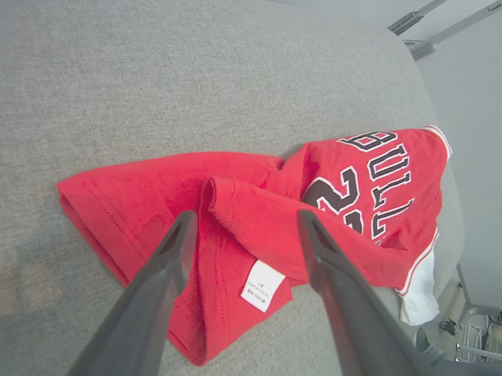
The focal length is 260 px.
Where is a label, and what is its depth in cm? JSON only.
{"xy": [262, 285], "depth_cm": 19.5}
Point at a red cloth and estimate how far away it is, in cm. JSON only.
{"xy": [138, 198], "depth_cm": 15.2}
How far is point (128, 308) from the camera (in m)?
0.064
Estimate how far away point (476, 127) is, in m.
0.764
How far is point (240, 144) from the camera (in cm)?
22.5
